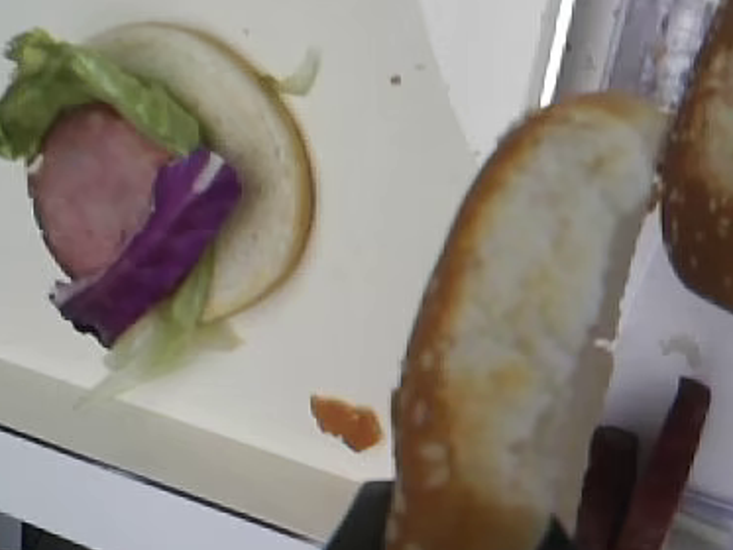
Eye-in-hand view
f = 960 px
Input: Point column 706, row 321 is how far from point column 169, row 358 (centimetres)?
Output: 16.3
Input: quick check: point column 659, row 26 or point column 14, row 513 closer to cam?
Output: point column 659, row 26
Input: Depth estimate for point column 578, row 336, please. Give it in centimetres.
Output: 9.1
Input: Let me know the depth of point column 169, row 358. Give it in centimetres.
Output: 30.7
Input: Point column 706, row 321 — depth (centimetres)?
Output: 25.4
Input: how far away is point column 244, row 260 from the camera in this shot
Give it in centimetres.
Output: 29.0
Input: Checking: how far is point column 386, row 539 from my camera right now (centimetres)?
Output: 9.7
Input: Please estimate how far point column 386, row 539 lies from point column 244, row 260. Give it in centimetres.
Output: 19.9
